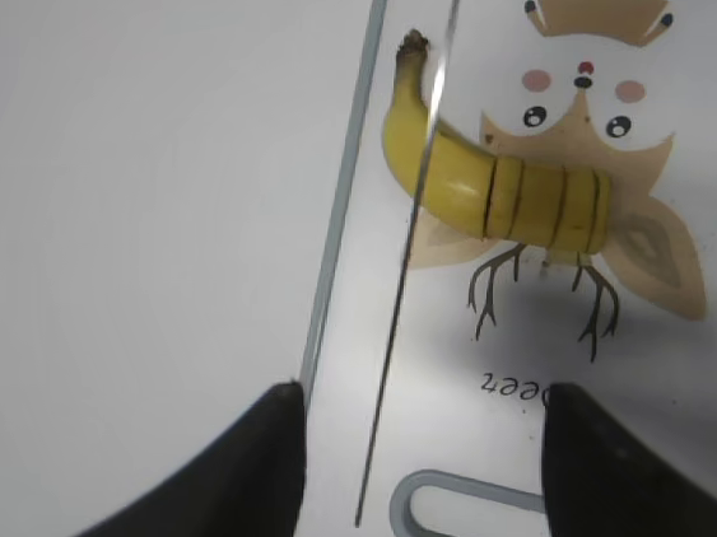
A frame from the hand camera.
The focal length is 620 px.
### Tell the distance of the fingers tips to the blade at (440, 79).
Roughly 0.236 meters.

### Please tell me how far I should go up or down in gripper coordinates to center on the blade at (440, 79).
0.048 meters up.

